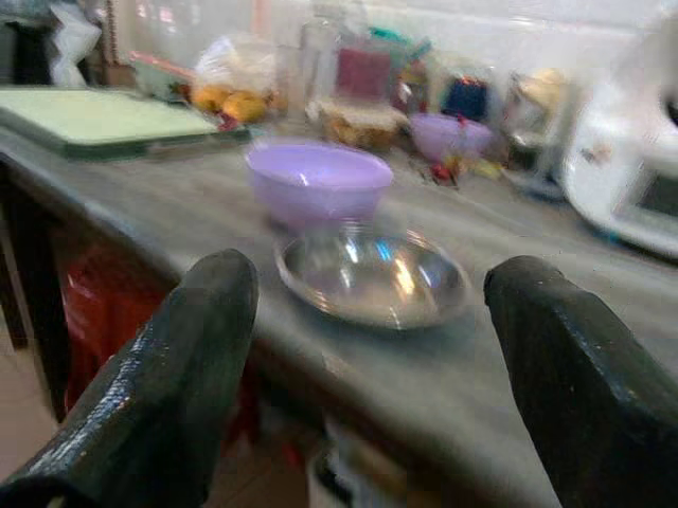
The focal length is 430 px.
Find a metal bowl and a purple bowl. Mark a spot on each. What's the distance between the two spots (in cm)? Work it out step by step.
Metal bowl: at (363, 274), depth ≈ 34.5 cm
Purple bowl: at (335, 189), depth ≈ 35.8 cm
Offset across the image ≈ 7.4 cm
Depth offset = 35.8 - 34.5 = 1.3 cm
Total distance = sqrt(offset across the image^2 + depth offset^2) = sqrt(7.4^2 + 1.3^2) = 7.5 cm
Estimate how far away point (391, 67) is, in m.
0.780
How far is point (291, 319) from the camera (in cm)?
29.1
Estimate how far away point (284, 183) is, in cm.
37.0
